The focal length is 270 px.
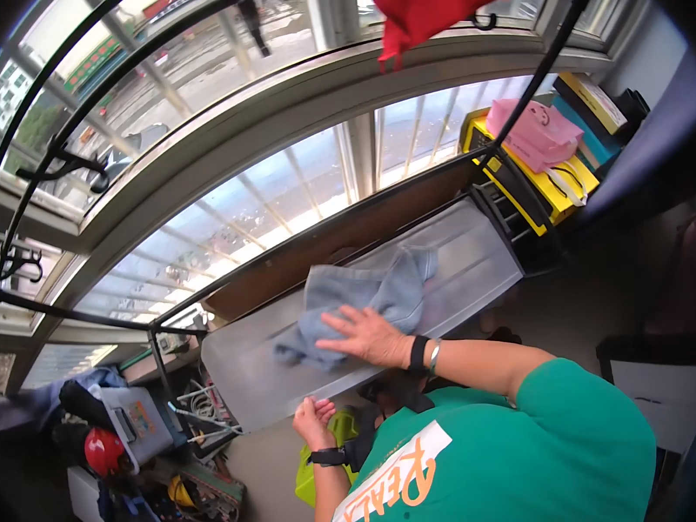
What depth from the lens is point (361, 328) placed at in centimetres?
43.5

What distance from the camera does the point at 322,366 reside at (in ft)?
1.597

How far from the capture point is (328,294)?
0.539m

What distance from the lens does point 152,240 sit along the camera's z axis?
0.523 metres

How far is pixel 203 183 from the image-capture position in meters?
0.343

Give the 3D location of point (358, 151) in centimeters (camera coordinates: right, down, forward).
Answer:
(2.3, -23.3, 53.8)

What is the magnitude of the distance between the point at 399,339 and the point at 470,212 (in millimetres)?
361

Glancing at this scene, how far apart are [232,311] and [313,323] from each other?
32.1 centimetres

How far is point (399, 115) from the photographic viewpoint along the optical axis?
138.7 centimetres

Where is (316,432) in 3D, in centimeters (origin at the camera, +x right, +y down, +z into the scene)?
(-5.8, 31.4, 41.8)

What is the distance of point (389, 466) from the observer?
0.220 m

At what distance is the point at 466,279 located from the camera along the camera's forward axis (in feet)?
1.951

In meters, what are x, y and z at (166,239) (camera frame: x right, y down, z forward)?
(-0.441, -0.057, 0.545)

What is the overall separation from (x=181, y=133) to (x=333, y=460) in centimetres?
55.0

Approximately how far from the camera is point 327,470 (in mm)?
358

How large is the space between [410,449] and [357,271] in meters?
0.379

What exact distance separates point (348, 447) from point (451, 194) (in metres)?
0.626
